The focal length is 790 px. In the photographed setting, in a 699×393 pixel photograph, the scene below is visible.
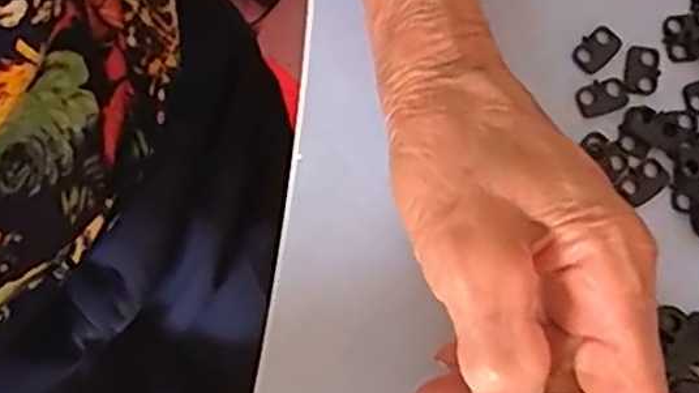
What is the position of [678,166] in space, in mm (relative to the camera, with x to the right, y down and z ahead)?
(118, -11, 280)

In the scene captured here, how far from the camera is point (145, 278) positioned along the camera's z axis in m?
0.405

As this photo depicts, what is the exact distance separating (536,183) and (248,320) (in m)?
0.266

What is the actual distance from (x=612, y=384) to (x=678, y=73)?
0.443 ft

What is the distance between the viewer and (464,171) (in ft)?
0.689

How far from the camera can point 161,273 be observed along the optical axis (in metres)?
0.407

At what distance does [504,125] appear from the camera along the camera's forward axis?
215 mm

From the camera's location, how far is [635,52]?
0.290 metres

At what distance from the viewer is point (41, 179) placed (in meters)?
0.335

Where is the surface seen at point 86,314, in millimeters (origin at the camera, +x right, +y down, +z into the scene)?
(-130, 58, 401)

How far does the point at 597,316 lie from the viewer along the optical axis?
0.680ft

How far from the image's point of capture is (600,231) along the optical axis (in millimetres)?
206

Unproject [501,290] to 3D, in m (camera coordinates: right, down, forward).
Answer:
(0.039, 0.023, 0.200)

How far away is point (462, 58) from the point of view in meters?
0.227
